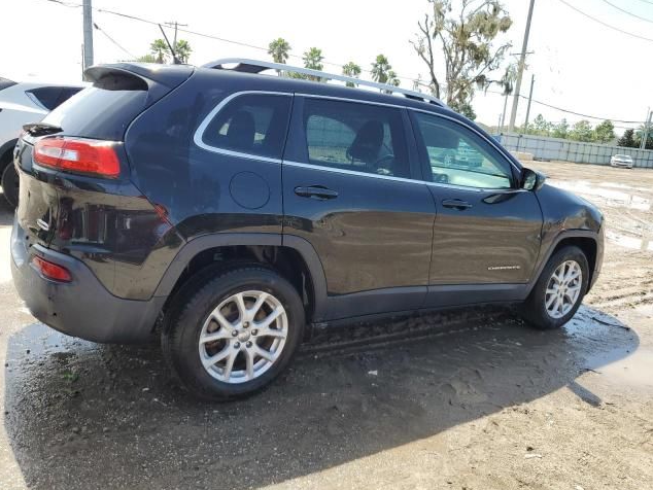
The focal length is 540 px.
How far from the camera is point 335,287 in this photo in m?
3.32

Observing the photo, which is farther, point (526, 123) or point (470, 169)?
point (526, 123)

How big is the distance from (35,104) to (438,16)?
1685 cm

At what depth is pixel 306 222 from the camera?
10.0ft

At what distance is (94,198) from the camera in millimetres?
2565

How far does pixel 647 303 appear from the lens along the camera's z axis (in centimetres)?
573

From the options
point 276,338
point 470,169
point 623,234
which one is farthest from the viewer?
point 623,234

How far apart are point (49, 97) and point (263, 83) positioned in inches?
214

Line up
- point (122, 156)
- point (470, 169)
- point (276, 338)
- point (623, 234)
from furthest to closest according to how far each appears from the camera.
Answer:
1. point (623, 234)
2. point (470, 169)
3. point (276, 338)
4. point (122, 156)

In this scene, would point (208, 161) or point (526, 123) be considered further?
point (526, 123)

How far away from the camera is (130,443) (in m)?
2.68

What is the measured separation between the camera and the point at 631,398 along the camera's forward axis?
361 centimetres

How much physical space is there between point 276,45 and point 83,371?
5087 cm

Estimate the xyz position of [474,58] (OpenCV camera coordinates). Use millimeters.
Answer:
(5795, -7328, 21004)

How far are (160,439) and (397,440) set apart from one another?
1.24 metres

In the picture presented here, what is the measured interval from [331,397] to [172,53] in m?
2.61

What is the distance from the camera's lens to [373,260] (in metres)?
3.40

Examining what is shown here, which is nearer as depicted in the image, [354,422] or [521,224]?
[354,422]

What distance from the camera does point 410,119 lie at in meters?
3.64

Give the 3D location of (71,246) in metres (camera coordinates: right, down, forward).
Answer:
(-1.24, 0.01, 2.61)

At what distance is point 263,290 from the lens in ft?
9.88

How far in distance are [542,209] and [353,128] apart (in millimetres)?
1801

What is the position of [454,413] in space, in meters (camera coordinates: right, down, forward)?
(0.77, 1.01, 3.22)
